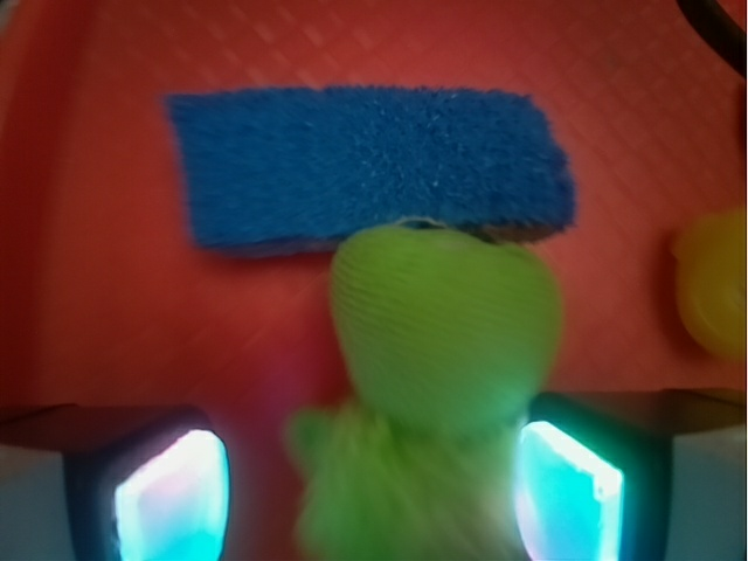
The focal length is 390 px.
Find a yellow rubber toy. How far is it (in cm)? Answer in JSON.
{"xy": [712, 281], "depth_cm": 7.3}
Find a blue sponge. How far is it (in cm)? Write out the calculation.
Position in the image: (368, 165)
Edge pixels: (183, 178), (562, 150)
Size in pixels = sqrt((562 - 183)^2 + (178 - 150)^2) = 380 px
Physical size ≈ 6.9 cm
Depth = focal length * physical size / size in pixels = 390 * 6.9 / 380 = 7.1 cm
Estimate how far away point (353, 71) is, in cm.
8.8
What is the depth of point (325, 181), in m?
0.068
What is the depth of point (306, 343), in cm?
8.4
